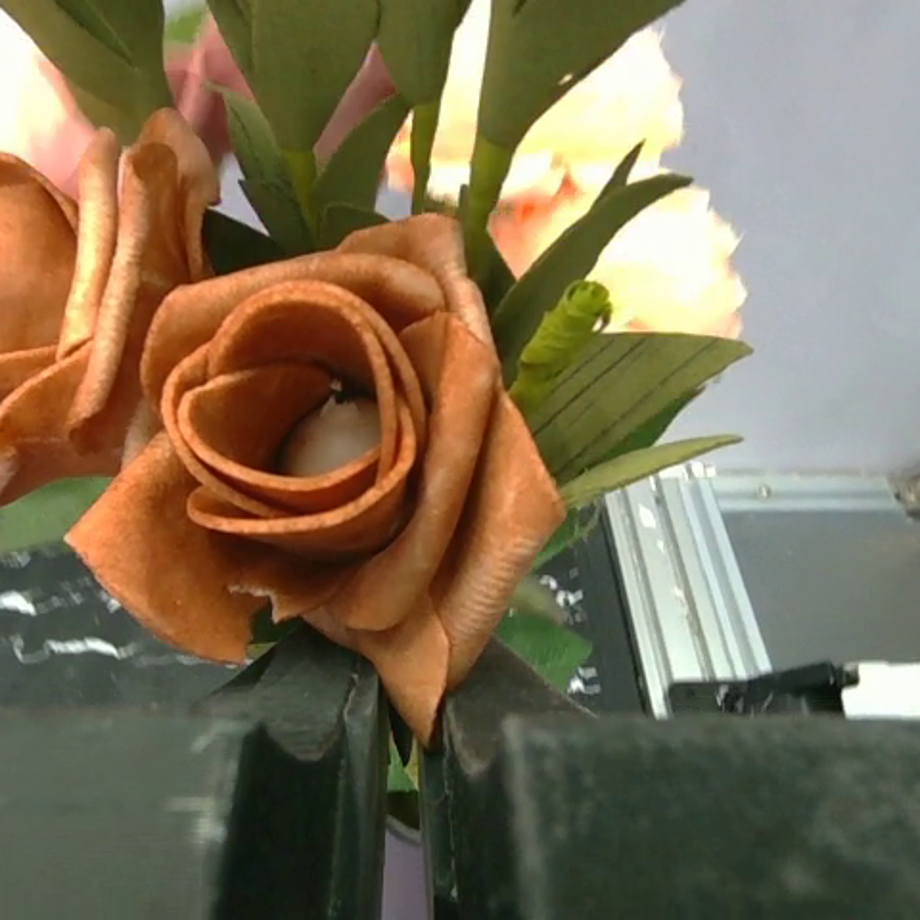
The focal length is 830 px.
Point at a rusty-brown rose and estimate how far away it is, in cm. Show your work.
Pixel: (386, 535)
Edges: (142, 365), (554, 527)
Apparent size = sqrt((554 - 142)**2 + (527 - 365)**2) = 443 px
Physical size ~ 4.2 cm
Depth = focal length * physical size / apparent size = 830 * 4.2 / 443 = 7.9 cm
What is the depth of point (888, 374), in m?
0.613
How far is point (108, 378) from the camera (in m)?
0.081
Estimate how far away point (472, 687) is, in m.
0.084
